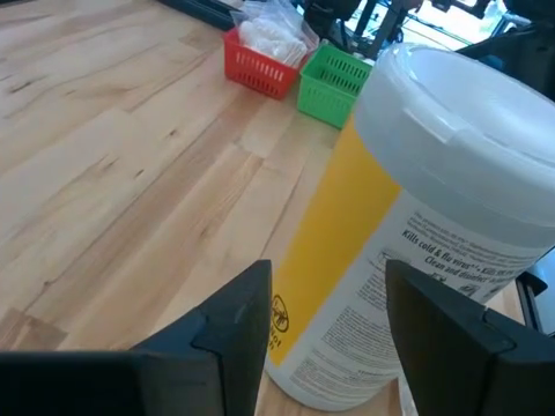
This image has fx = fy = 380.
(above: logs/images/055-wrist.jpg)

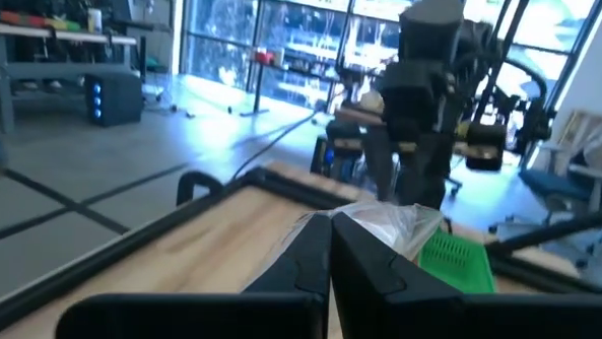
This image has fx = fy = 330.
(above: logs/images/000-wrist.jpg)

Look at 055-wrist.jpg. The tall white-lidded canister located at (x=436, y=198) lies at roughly 13 centimeters from the camera.
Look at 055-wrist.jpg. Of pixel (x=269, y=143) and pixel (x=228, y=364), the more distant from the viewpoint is pixel (x=269, y=143).
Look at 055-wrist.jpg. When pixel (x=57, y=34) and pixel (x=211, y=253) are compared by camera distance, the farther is pixel (x=57, y=34).
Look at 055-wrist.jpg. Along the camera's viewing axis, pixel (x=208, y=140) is 43 centimeters out.
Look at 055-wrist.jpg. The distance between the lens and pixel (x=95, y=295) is 27 centimeters.
